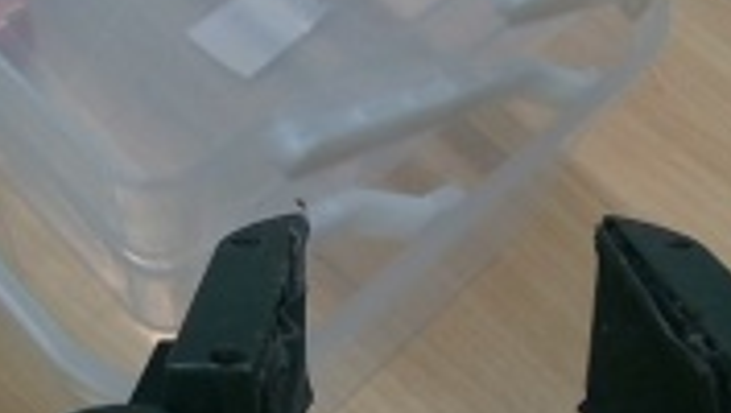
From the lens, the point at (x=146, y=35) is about 13.0 inches away.
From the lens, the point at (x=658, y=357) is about 3.3 inches away.
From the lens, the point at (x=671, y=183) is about 13.5 inches away.
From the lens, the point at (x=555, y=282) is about 12.2 inches away.
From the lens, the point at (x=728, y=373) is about 2.9 inches away.
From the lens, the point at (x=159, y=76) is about 12.7 inches away.
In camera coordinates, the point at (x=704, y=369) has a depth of 3.0 inches.
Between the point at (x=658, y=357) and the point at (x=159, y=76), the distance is 10.4 inches.
